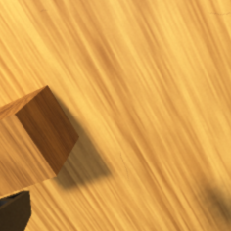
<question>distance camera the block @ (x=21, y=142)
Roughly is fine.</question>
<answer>20 cm</answer>
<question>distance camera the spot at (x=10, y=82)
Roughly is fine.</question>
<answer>25 cm</answer>
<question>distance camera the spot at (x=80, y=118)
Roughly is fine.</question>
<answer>25 cm</answer>
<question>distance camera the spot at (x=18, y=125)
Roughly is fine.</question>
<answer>20 cm</answer>
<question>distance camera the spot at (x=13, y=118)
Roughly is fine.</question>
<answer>20 cm</answer>
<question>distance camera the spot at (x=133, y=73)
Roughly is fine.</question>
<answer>22 cm</answer>
